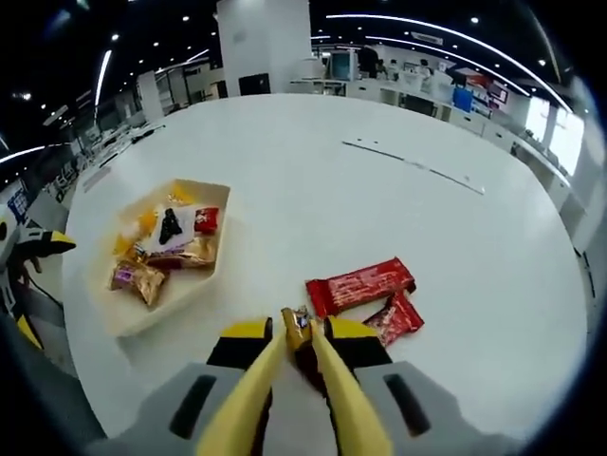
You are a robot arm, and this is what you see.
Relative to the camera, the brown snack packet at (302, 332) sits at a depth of 11 cm.
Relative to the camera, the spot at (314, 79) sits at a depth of 194 cm.
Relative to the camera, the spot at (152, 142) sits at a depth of 58 cm.
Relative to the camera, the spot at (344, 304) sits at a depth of 14 cm.
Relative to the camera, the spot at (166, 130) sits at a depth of 70 cm.
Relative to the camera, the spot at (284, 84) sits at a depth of 227 cm.
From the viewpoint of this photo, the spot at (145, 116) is 368 cm away.
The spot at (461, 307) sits 13 cm from the camera.
